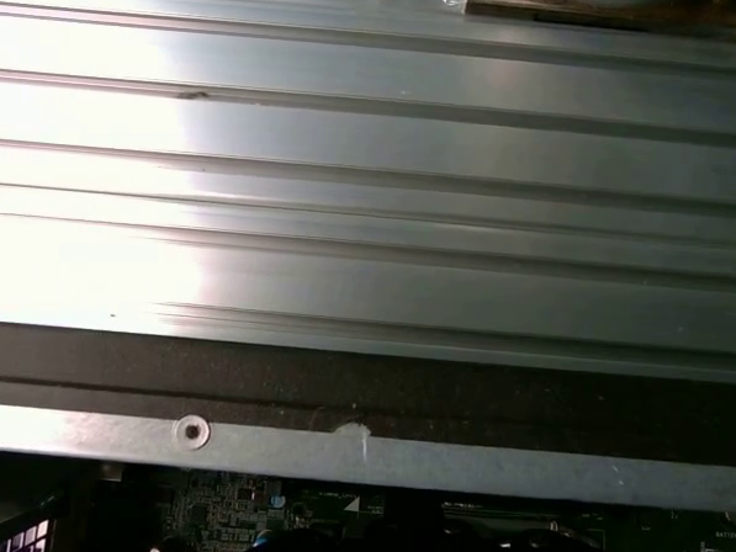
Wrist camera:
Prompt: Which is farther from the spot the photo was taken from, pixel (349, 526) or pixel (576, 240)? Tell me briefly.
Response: Pixel (576, 240) is the more distant one.

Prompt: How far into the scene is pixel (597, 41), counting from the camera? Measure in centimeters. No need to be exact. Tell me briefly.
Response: Somewhere near 27 cm.

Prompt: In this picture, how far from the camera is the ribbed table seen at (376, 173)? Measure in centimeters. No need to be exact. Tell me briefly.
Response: Close to 26 cm.

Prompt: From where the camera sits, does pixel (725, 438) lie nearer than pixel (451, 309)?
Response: yes

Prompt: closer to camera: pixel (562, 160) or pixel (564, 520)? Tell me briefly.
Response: The closer one is pixel (564, 520).

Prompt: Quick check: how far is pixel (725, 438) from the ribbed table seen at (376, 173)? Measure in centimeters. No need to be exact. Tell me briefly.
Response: They're about 21 cm apart.

